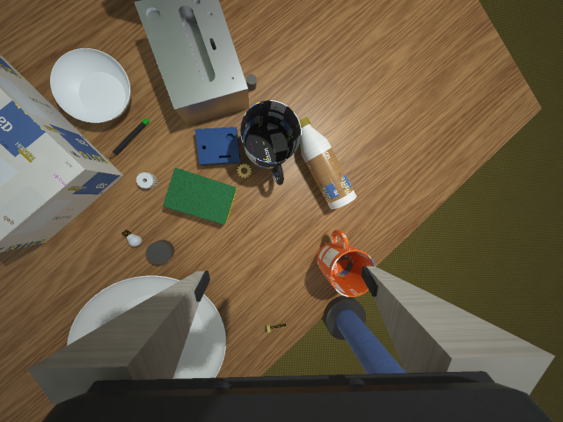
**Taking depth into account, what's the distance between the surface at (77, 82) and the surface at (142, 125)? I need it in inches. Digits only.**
4.7

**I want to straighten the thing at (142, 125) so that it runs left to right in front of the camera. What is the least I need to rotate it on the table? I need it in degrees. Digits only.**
47

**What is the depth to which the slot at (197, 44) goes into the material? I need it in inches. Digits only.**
1.1

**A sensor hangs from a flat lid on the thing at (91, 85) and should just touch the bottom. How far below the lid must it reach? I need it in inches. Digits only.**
1.0

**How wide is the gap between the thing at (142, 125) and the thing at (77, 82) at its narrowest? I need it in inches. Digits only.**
1.0

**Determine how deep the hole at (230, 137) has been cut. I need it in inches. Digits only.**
0.3

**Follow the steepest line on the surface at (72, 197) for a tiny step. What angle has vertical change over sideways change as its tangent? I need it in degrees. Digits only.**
90

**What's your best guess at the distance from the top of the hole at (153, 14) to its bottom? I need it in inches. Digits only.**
0.2

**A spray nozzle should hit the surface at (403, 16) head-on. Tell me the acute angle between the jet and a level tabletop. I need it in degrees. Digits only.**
90

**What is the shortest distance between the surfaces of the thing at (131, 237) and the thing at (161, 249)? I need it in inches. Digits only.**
0.6

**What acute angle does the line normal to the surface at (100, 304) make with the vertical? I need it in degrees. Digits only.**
32

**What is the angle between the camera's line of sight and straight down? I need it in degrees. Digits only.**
9

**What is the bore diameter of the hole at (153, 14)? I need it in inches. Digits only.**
0.8

